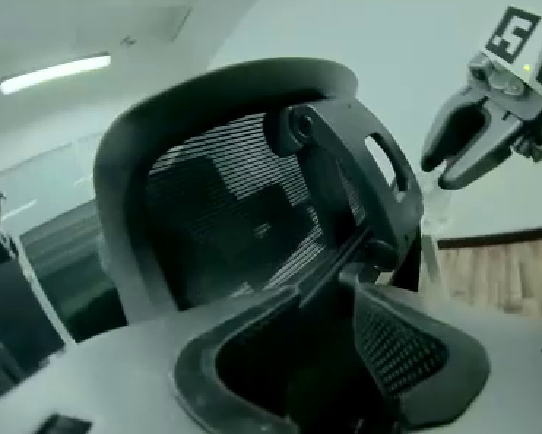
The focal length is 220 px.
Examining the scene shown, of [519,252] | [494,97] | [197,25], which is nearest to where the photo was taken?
[494,97]

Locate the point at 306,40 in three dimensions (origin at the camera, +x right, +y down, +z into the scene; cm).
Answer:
(18.5, -116.9, 116.8)

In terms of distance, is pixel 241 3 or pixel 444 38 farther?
pixel 241 3

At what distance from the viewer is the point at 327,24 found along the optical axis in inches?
40.25

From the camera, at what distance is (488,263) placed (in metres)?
0.93

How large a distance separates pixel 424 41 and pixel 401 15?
204 mm

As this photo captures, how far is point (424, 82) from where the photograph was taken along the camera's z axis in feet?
2.87

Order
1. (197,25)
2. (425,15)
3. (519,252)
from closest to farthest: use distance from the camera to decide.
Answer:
(425,15)
(519,252)
(197,25)

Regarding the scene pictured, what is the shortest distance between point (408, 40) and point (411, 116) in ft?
1.47

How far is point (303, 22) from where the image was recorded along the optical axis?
111.1 centimetres

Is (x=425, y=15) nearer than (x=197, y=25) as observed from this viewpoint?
Yes

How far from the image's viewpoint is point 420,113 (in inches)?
38.63

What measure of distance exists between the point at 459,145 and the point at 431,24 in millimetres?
1191

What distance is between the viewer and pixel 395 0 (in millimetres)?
716

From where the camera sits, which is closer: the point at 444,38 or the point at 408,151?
the point at 444,38

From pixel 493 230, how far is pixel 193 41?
3065 mm

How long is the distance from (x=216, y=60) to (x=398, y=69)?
1.61 metres

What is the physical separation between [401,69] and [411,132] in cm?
38.4

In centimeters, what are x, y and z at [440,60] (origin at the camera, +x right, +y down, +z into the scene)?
(87.2, -81.8, 75.6)

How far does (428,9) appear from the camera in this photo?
0.64m

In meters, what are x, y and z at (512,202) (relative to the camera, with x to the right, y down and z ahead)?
(1.369, -0.022, 0.812)

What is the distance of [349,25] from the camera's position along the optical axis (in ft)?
3.12

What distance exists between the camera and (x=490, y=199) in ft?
2.96
